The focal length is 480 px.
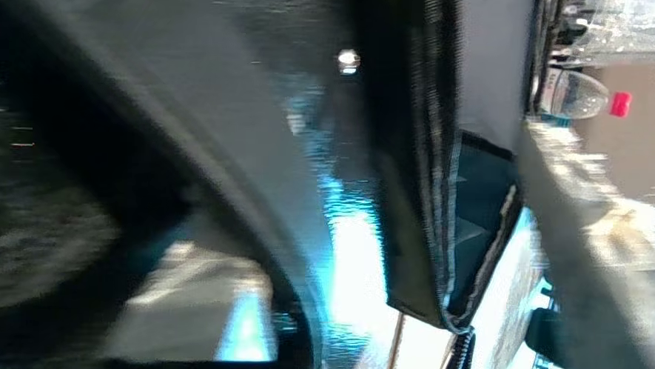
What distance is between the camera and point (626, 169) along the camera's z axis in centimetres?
69.5

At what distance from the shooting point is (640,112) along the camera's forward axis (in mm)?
680

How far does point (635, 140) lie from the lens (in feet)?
2.27

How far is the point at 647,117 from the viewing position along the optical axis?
679 mm
